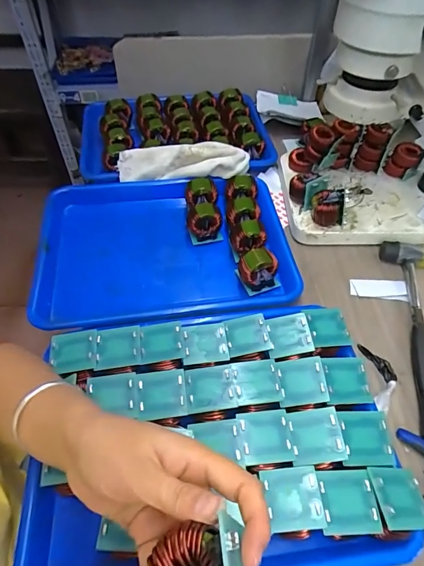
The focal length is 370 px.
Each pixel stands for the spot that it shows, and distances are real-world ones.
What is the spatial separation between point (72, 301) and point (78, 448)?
0.946 ft

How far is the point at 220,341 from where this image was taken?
39.4 centimetres

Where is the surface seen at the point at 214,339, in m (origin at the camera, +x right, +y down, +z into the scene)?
(0.002, 0.060, 0.395)

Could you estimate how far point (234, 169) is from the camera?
0.581 meters

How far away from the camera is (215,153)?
0.581 meters

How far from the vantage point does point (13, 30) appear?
156.5 centimetres

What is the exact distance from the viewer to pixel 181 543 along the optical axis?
17.2 centimetres

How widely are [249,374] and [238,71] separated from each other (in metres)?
0.674

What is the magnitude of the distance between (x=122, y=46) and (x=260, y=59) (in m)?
0.272

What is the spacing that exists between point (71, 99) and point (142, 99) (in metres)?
0.921

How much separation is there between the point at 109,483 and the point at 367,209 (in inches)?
20.32

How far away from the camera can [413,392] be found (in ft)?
1.326

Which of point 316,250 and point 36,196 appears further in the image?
point 36,196

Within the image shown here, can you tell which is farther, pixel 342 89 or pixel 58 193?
pixel 58 193

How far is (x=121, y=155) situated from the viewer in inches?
23.46

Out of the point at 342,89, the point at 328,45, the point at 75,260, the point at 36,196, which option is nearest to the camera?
the point at 342,89

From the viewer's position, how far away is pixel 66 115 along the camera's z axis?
1.547 metres

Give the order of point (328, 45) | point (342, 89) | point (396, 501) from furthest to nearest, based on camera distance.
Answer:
point (328, 45) → point (342, 89) → point (396, 501)

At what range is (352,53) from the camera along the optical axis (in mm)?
414

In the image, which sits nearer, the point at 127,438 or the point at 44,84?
the point at 127,438

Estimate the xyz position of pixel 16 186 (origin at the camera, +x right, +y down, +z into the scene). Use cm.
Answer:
(-96.5, -47.7, 183.2)

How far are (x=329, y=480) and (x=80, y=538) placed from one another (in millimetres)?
223

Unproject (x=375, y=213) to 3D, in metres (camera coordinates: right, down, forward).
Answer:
(0.246, -0.105, 0.560)
